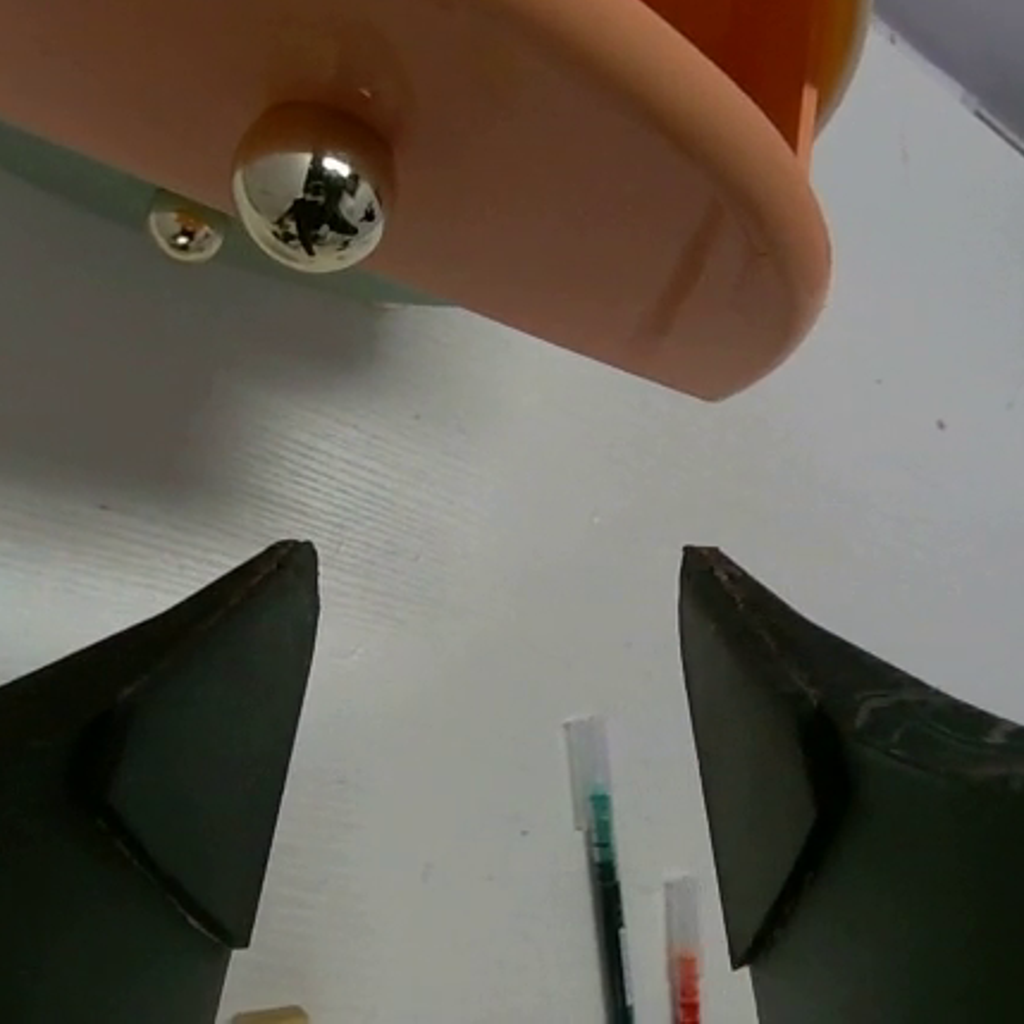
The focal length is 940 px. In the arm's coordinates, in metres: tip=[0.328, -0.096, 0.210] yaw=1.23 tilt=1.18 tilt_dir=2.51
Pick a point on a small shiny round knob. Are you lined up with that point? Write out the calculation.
Small shiny round knob: at (311, 165)
Spot straight below the gripper: (182, 610)
Gap right in the image ≈ -0.040 m (measured in the arm's xy plane; from this camera angle, the point appears right of the landing spot)
Gap up in the image ≈ 0.050 m
Image right, in the arm's axes = (cos(yaw), sin(yaw)) = (cos(1.23), sin(1.23)) = (0.334, 0.942)
Image up, in the arm's axes = (-sin(yaw), cos(yaw)) = (-0.942, 0.334)
Move = gap right * image right + gap up * image up = -0.040 * (0.334, 0.942) + 0.050 * (-0.942, 0.334) = (-0.060, -0.021) m
Target = tip + move = (0.328, -0.096) + (-0.060, -0.021) = (0.268, -0.117) m
Distance to move = sqrt((-0.060)^2 + (-0.021)^2) = 0.064 m
Lined up (within 0.02 m)? 0.064 >= 0.02, so no
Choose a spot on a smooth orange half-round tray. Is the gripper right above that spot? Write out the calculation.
Smooth orange half-round tray: at (597, 139)
Spot straight below the gripper: (182, 610)
Gap right in the image ≈ -0.007 m (measured in the arm's xy plane; from this camera angle, the point appears right of the landing spot)
Gap up in the image ≈ 0.054 m
Image right, in the arm's axes = (cos(yaw), sin(yaw)) = (cos(1.23), sin(1.23)) = (0.334, 0.942)
Image up, in the arm's axes = (-sin(yaw), cos(yaw)) = (-0.942, 0.334)
Move = gap right * image right + gap up * image up = -0.007 * (0.334, 0.942) + 0.054 * (-0.942, 0.334) = (-0.053, 0.011) m
Target = tip + move = (0.328, -0.096) + (-0.053, 0.011) = (0.275, -0.085) m
Distance to move = sqrt((-0.053)^2 + 0.011^2) = 0.054 m
Lined up (within 0.02 m)? 0.054 >= 0.02, so no
